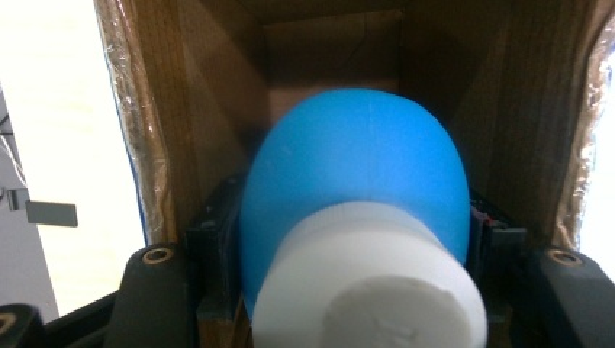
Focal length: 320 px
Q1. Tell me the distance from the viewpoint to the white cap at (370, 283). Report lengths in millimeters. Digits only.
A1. 50

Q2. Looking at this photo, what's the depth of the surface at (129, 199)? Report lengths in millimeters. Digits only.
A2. 259

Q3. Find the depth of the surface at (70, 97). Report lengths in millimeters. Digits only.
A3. 231

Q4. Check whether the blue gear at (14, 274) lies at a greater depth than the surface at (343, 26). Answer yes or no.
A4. not found

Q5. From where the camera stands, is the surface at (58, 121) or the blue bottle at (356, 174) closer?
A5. blue bottle at (356, 174)

